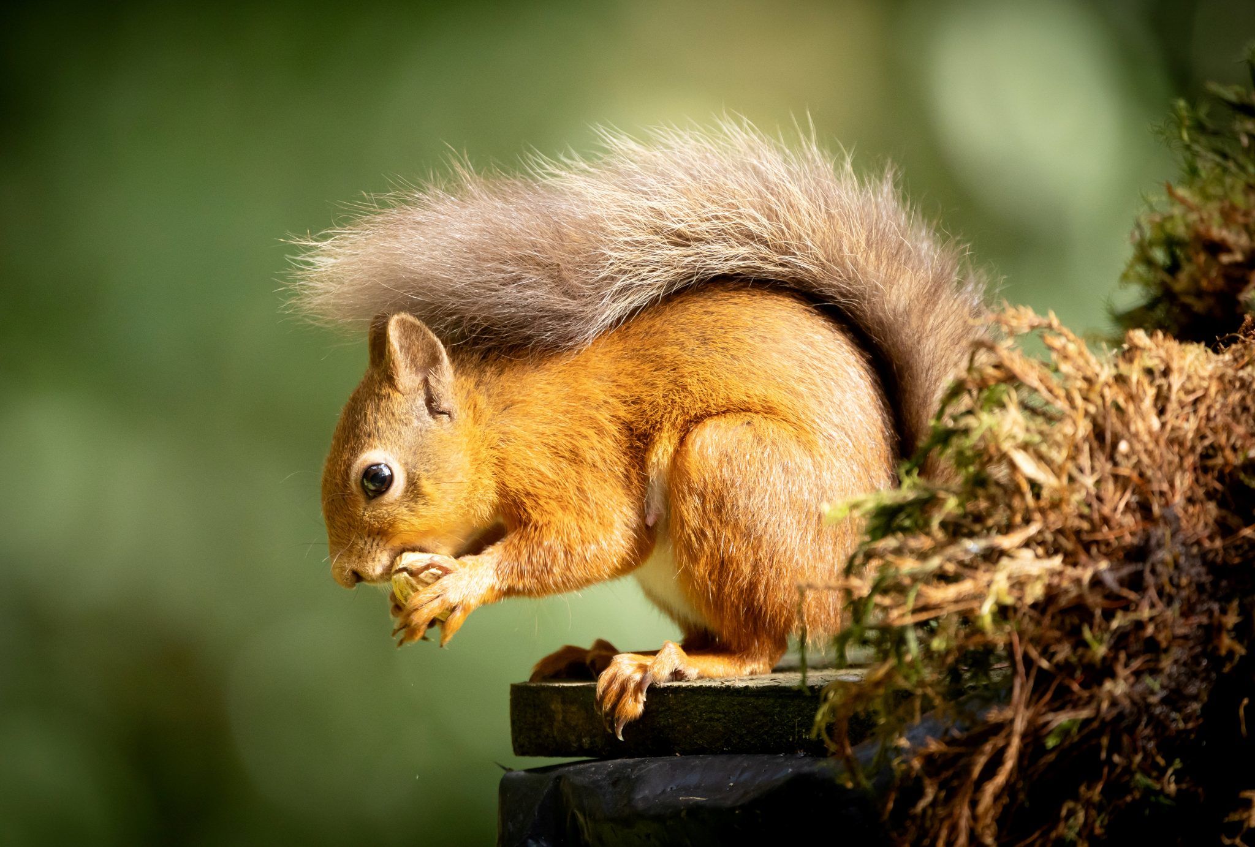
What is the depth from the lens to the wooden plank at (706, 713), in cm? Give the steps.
Edges: (511, 684), (854, 679)
Physical size across the line of sight ~ 9.9 cm
Size in the image = sqrt((854 - 511)**2 + (684 - 679)**2) = 343 px
Focal length ~ 11240 px
Depth = focal length * physical size / size in the image = 11240 * 9.9 / 343 = 324.4 cm
